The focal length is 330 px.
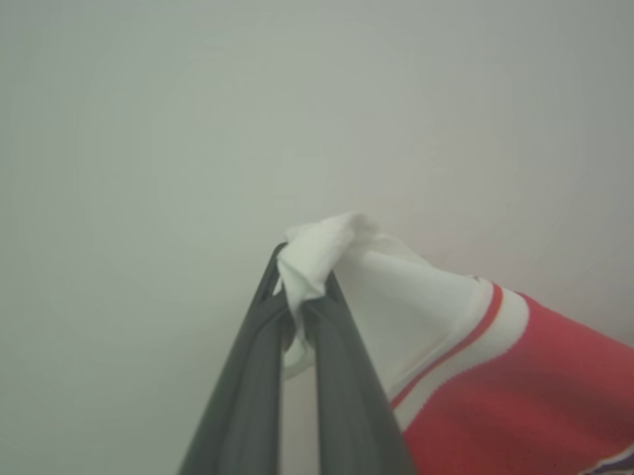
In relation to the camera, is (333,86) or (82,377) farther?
(82,377)

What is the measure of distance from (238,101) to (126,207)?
10.5 cm

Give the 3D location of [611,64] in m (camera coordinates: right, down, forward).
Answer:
(0.207, -0.122, 0.216)

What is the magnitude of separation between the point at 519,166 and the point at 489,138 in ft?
0.100

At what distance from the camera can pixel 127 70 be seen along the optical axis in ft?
0.629

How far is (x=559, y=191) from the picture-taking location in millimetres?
231

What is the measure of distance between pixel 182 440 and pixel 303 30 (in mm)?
312

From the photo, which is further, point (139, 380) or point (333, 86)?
point (139, 380)

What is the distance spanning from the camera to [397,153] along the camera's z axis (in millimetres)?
220

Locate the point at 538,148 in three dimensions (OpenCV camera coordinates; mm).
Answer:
(156, -62, 224)

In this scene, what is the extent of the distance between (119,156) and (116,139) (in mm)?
11

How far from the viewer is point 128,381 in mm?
244

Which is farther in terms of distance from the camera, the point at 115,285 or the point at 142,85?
the point at 115,285

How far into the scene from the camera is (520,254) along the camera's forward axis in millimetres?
245

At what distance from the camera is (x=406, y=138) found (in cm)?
21.8

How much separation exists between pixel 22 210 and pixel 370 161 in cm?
23.9

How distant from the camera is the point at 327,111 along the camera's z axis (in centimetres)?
21.0

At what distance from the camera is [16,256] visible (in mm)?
217

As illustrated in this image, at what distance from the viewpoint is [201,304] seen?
23.8 cm

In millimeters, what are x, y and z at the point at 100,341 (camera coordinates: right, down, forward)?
(-159, 77, 235)

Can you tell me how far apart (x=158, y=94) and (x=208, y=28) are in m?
0.051
